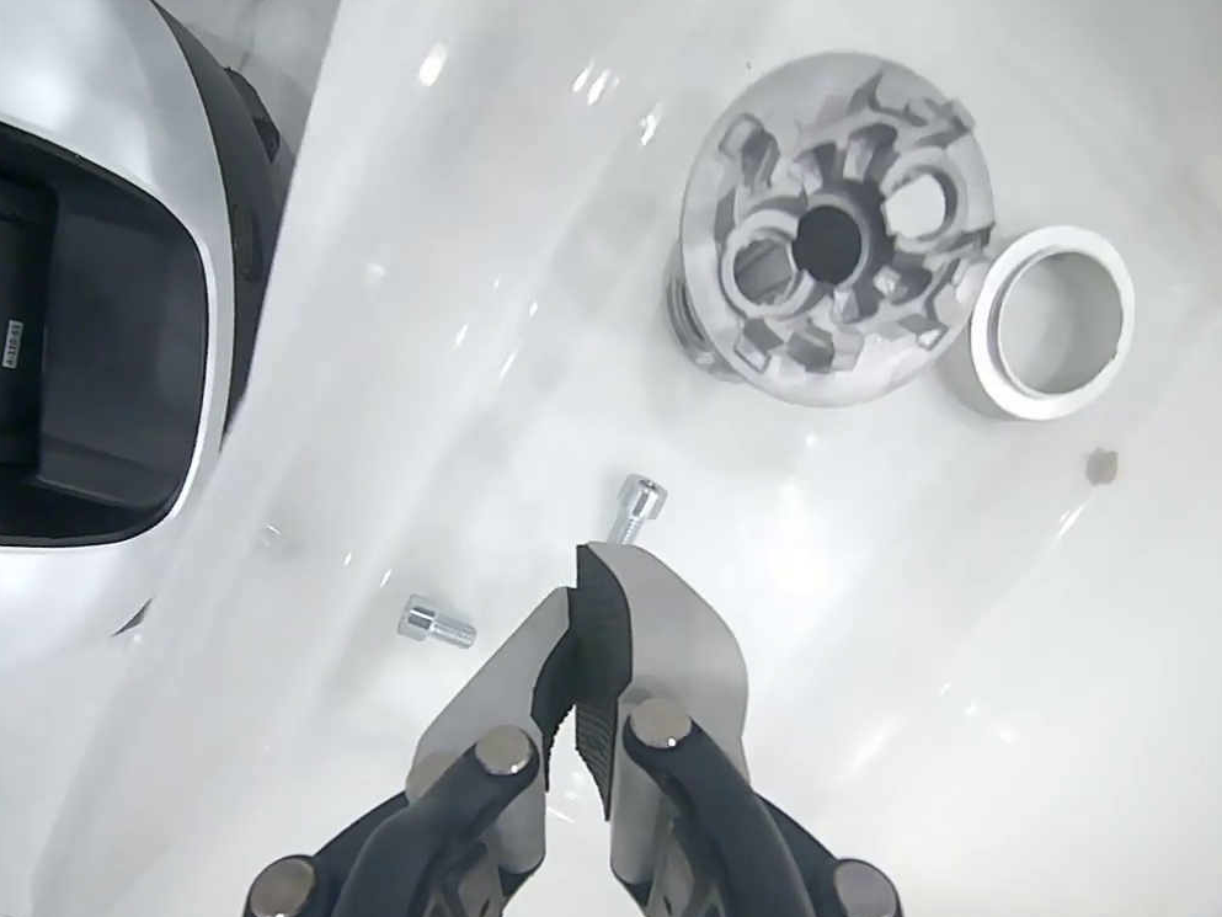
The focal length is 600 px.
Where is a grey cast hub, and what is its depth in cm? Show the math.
Position in the image: (841, 276)
Edges: (778, 397), (890, 61)
Size in pixels = sqrt((890 - 778)^2 + (397 - 61)^2) = 354 px
True size ≈ 5.5 cm
Distance from the camera = focal length * true size / size in pixels = 600 * 5.5 / 354 = 9.3 cm
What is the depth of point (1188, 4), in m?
0.141
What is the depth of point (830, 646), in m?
0.188
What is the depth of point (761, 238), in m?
0.098
